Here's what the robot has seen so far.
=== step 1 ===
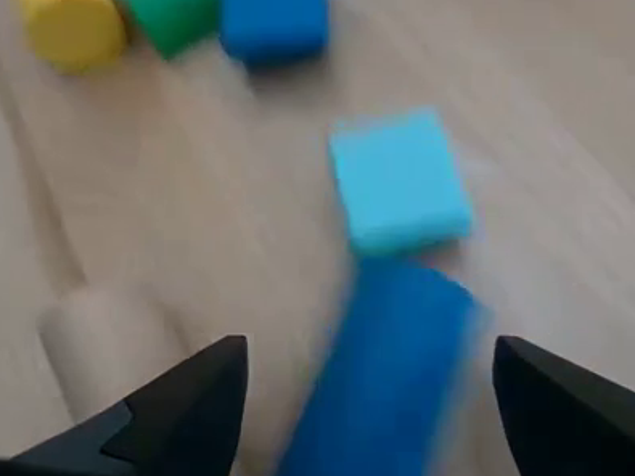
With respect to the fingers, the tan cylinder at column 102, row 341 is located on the left.
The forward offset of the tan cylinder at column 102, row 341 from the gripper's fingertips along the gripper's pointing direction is 9 mm.
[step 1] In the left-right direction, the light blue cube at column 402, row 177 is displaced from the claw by 9 mm to the right.
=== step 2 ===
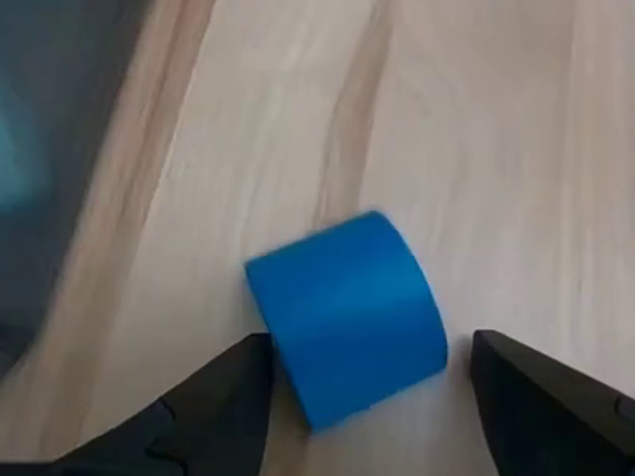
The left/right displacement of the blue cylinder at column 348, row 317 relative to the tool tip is 6 mm to the left.
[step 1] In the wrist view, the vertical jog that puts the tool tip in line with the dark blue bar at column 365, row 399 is 10 mm down.
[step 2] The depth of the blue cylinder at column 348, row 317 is 96 mm.
